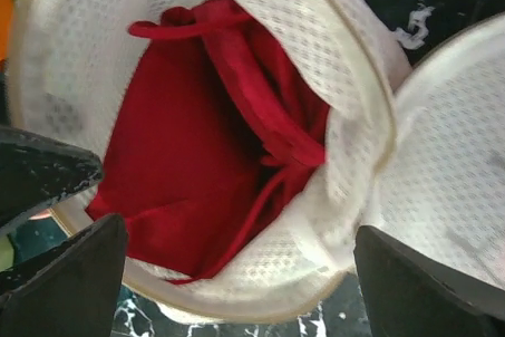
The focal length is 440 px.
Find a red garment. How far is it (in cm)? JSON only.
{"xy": [220, 128], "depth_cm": 19.8}
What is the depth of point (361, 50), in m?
0.15
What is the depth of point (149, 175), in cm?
18.9
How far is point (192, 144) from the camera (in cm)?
19.3
